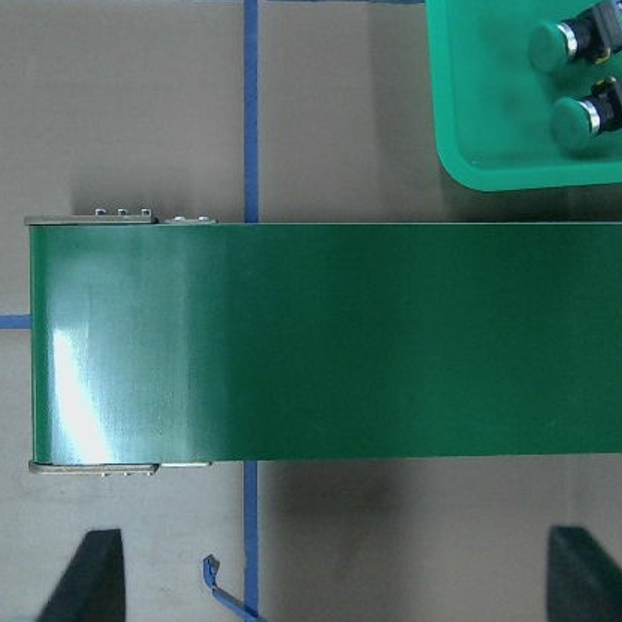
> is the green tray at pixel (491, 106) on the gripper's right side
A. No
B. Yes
B
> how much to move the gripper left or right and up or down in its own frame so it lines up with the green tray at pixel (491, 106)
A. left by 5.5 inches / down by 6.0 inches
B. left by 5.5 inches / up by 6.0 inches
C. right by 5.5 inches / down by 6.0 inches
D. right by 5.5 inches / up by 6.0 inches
D
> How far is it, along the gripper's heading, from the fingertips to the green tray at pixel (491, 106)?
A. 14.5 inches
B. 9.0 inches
A
